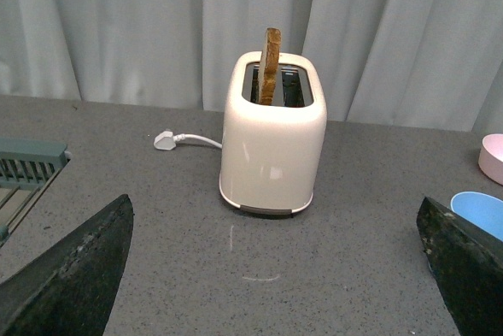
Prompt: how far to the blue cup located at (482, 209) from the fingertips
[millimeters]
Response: ~413 mm

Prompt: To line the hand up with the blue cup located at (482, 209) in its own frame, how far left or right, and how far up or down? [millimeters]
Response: right 278 mm; down 198 mm

